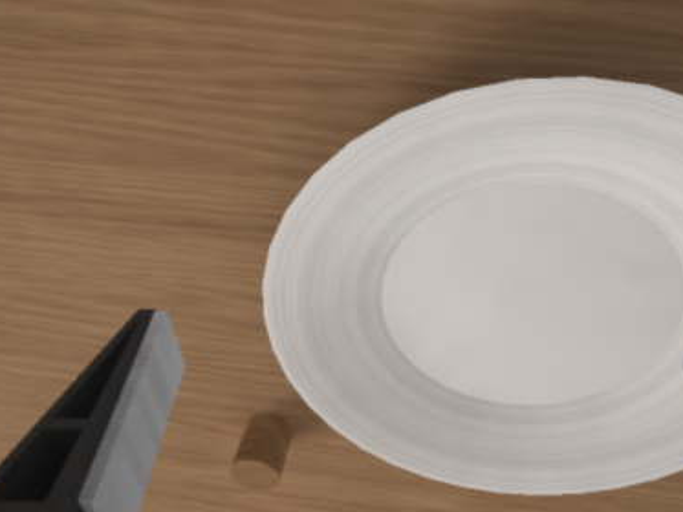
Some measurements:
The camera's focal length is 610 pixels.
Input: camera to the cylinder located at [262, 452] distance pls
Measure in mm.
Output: roughly 307 millimetres
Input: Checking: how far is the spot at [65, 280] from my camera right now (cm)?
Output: roughly 28.9 centimetres
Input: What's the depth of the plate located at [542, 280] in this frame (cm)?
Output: roughly 23.5 centimetres
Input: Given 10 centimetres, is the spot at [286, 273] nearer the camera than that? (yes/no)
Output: no
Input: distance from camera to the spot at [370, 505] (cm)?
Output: roughly 36.5 centimetres
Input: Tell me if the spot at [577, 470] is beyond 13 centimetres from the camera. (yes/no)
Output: yes
